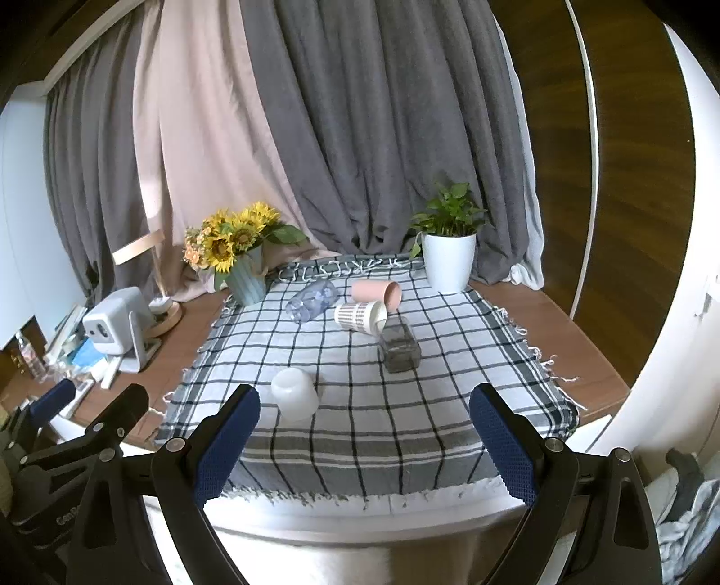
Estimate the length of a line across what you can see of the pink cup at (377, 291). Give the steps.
Real size: about 11.8 cm
Edges: (352, 284), (401, 298)
Size in pixels = sqrt((401 - 352)^2 + (298 - 284)^2) = 51 px
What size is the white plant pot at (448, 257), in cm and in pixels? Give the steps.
Real size: about 12.0 cm
Edges: (424, 264), (472, 263)
Size in pixels = sqrt((472 - 424)^2 + (264 - 263)^2) = 48 px
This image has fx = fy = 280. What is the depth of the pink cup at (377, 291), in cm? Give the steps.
Distance from the camera = focal length * real size / size in pixels = 280 * 11.8 / 51 = 64.8 cm
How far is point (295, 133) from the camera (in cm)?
61.2
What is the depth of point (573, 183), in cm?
43.2
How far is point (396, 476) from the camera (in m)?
0.342
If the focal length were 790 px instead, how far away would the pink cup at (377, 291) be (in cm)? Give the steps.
Distance from the camera = focal length * real size / size in pixels = 790 * 11.8 / 51 = 182.8 cm
